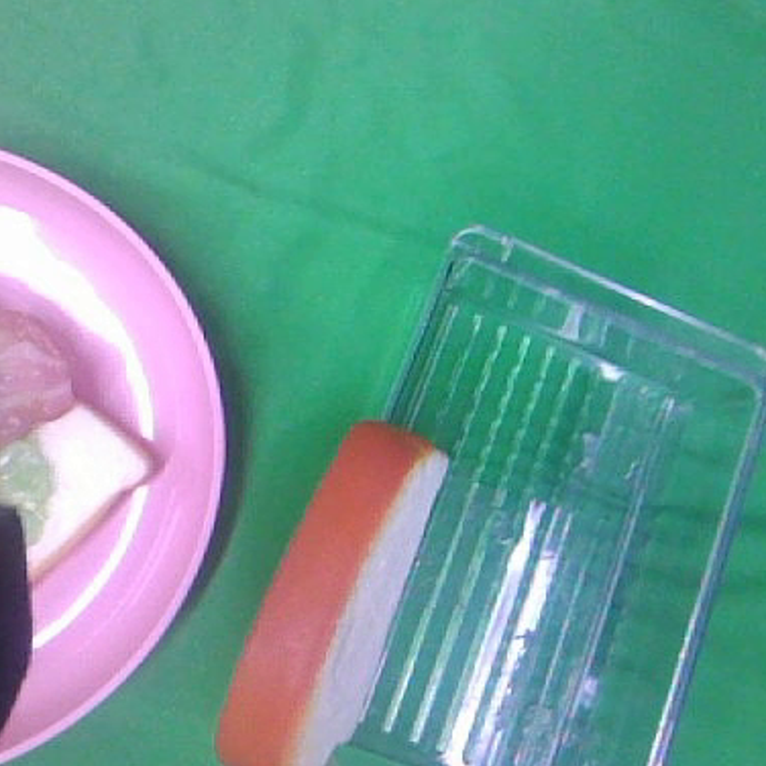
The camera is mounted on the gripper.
Input: how far forward must the claw go to be level with the white bread slice at 312,652
Report lengths in meters.
Output: About 0.105 meters.
Input: Could you tell me the side and height adjustment to line the gripper up with the white bread slice at 312,652? Report lengths in meters.
Output: Left by 0.024 meters, then down by 0.093 meters.
